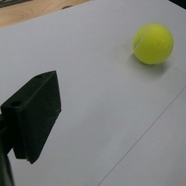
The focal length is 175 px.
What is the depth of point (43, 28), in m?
0.32
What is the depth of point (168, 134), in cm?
23.0
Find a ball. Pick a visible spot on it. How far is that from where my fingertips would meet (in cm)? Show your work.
Where the fingertips would meet: at (124, 89), depth ≈ 10.8 cm
Ball: at (153, 43), depth ≈ 26.5 cm
Ahead = object depth − fingertip depth = 26.5 − 10.8 = 15.7 cm
Right of the fingertips ≈ 5.1 cm
Down from the fingertips ≈ -7.6 cm
Total distance = √(ahead² + right² + down²) = √(15.7² + 5.1² + (-7.6)²) = 18.2 cm
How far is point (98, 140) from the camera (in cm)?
20.8
